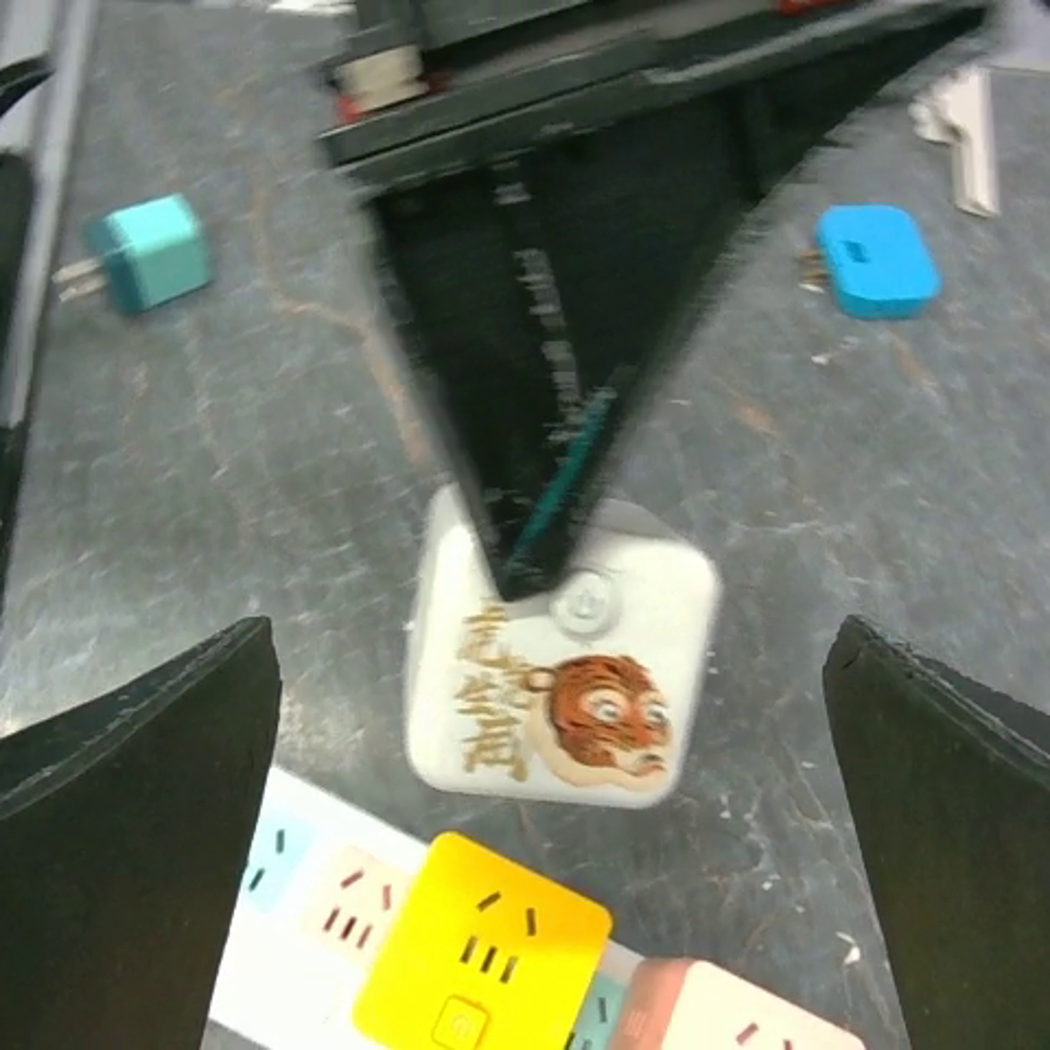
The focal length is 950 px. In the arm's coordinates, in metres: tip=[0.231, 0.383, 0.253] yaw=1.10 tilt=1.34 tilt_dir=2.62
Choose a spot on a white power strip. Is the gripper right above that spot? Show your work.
White power strip: pixel (305, 939)
Spot straight below the gripper: (517, 696)
Offset right in the picture ≈ -0.044 m
Offset up in the picture ≈ -0.037 m
Picture right, in the arm's axes = (cos(yaw), sin(yaw)) = (cos(1.10), sin(1.10)) = (0.454, 0.891)
Picture up, in the arm's axes = (-sin(yaw), cos(yaw)) = (-0.891, 0.454)
Move = offset right × picture right + offset up × picture up = -0.044 × (0.454, 0.891) + (-0.037) × (-0.891, 0.454) = (0.013, -0.056) m
New position = tip + move = (0.231, 0.383) + (0.013, -0.056) = (0.244, 0.327) m
Distance to move = √(0.013² + (-0.056)²) = 0.057 m
Lined up (within 0.02 m)? 0.057 ≥ 0.02, so no
